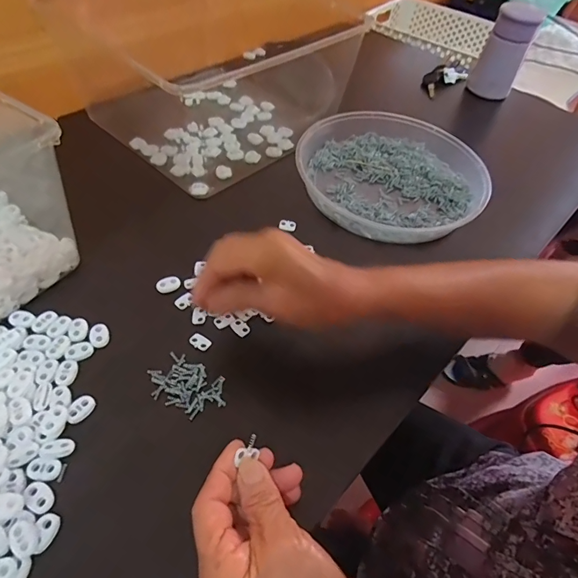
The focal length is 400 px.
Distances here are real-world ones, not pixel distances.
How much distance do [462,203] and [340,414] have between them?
11.67 inches

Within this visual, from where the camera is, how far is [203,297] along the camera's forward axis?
0.290 meters

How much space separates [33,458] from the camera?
11.18 inches

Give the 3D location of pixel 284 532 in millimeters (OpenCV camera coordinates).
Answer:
(-2, 133, 217)

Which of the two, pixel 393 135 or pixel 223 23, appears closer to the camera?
pixel 393 135

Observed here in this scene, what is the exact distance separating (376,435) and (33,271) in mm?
353

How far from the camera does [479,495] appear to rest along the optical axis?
0.355m

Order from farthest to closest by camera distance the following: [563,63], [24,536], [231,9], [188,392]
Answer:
[563,63] → [231,9] → [188,392] → [24,536]

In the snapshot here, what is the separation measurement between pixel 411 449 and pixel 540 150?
0.604m

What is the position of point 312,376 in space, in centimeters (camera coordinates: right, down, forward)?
(2.4, 8.9, 40.5)

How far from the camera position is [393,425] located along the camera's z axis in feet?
1.265

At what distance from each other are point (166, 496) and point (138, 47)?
2.134 ft

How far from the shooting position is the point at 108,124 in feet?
1.837

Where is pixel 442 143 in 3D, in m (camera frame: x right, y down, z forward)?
(0.213, -0.201, 0.552)

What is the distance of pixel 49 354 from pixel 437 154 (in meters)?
0.525

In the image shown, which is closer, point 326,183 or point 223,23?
point 326,183

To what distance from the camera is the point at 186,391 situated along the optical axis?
1.076 ft

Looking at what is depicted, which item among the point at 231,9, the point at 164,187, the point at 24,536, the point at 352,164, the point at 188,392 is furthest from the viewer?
the point at 231,9

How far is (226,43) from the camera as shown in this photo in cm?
68.5

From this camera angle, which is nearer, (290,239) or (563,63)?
(290,239)

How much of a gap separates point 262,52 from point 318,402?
0.658 meters

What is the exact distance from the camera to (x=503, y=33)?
0.631 meters

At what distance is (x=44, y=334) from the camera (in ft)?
1.140
